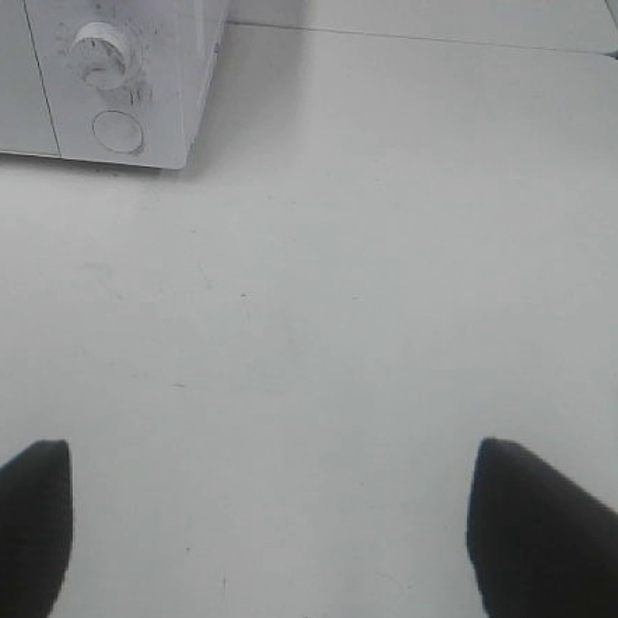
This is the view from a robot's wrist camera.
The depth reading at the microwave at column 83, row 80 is 46.6cm.
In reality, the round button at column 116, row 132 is 3.4cm wide.
